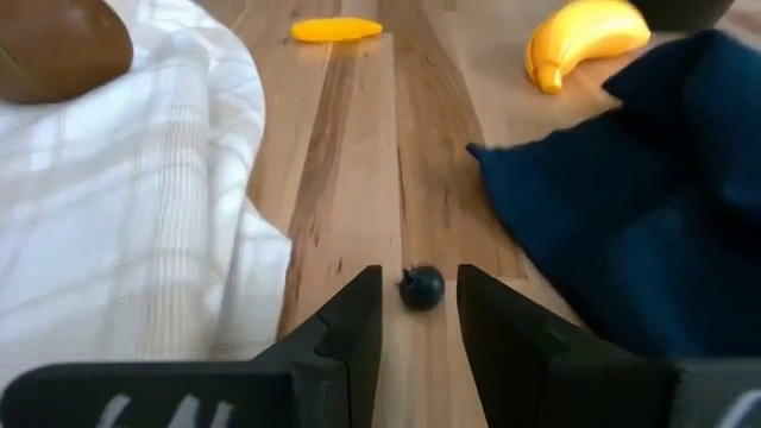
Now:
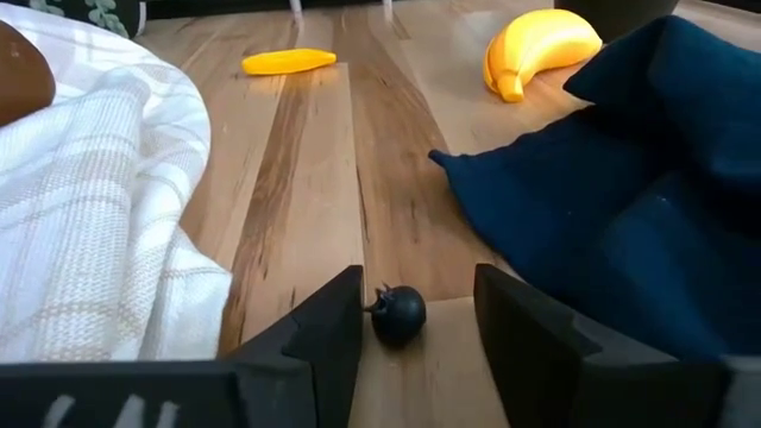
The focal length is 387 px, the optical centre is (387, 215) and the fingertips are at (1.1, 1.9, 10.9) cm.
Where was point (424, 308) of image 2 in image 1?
[444, 286]
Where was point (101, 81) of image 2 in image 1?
[167, 44]
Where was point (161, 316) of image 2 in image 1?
[237, 270]
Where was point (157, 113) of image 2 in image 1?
[216, 78]
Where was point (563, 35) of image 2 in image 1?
[610, 26]
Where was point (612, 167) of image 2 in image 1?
[634, 175]
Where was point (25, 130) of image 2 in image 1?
[115, 94]
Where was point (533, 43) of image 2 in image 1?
[578, 34]
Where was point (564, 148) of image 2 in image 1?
[593, 148]
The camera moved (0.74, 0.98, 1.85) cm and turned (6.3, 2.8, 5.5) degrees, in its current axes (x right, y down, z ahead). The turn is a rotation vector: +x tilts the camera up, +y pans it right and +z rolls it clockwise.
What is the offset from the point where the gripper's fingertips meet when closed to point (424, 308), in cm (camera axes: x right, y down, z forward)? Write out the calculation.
Match in image 1: (444, 286)
Lens distortion: small
Without the rotation = (444, 286) rotated by (-6.3, -2.8, -5.5) degrees = (435, 325)
Parallax in y = 325 - 308 = 17 px
Pixels from centre = 325 - 215 = 110 px
Depth = (focal length · move down - pixels from centre · move ahead) / parallax = (387 · 0.98 - 110 · 1.85) / 17 = (379.26 - 203.5) / 17 = 175.76 / 17 = 10.3 cm
Right of the camera = (x - centre x) · depth / focal length = (424 - 387) · 10.3 / 387 = 1.0 cm
Down from the camera = (y - centre y) · depth / focal length = (308 - 215) · 10.3 / 387 = 2.5 cm
Offset = (right, down, depth) - fingertips = (1.0, 2.5, 10.3) - (1.1, 1.9, 10.9) = (-0.1, 0.6, -0.6) cm
Would closing now pinch that exact spot? yes
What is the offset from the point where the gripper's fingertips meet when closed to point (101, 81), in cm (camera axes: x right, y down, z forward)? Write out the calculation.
Match in image 1: (167, 44)
Lens distortion: small
Without the rotation = (167, 44) rotated by (-6.3, -2.8, -5.5) degrees = (137, 111)
Parallax in x = 137 - 101 = 36 px
Pixels from centre = 137 - 387 = -250 px
Depth = (focal length · move right - pixels from centre · move ahead) / parallax = (387 · 0.74 - (-250) · 1.85) / 36 = (286.38 - (-462.5)) / 36 = 748.88 / 36 = 20.8 cm
Right of the camera ≈ -15.6 cm
Down from the camera ≈ -7.3 cm
Offset = (right, down, depth) - fingertips = (-15.6, -7.3, 20.8) - (1.1, 1.9, 10.9) = (-16.7, -9.2, 9.9) cm
Would closing now pinch that exact spot? no
